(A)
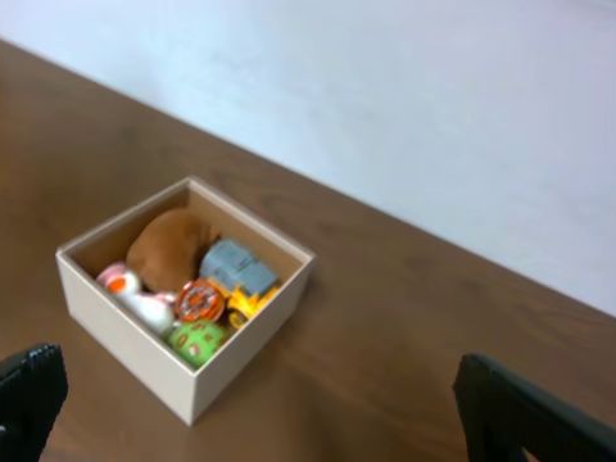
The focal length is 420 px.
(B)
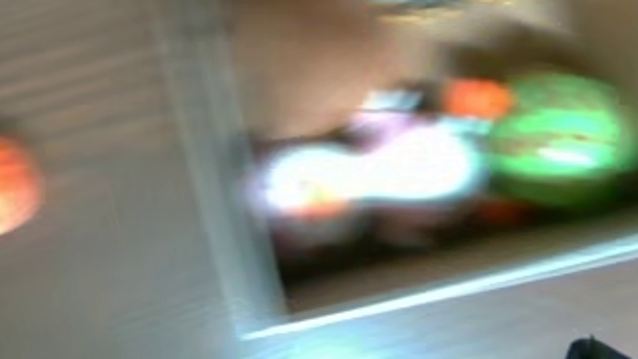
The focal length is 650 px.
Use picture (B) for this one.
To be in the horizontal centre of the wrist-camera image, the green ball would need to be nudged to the left.
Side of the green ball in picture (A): left.
